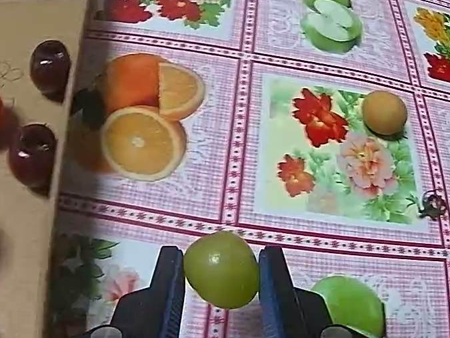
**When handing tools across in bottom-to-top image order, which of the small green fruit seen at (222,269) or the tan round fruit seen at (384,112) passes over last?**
The tan round fruit

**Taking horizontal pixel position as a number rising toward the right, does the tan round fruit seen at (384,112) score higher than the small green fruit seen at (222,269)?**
Yes

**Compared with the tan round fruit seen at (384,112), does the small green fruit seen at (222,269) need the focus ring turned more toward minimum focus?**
Yes

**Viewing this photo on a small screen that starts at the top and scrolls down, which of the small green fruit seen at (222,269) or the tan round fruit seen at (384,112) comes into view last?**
The small green fruit

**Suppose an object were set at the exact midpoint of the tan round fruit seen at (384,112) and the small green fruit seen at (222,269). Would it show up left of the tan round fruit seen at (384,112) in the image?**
Yes

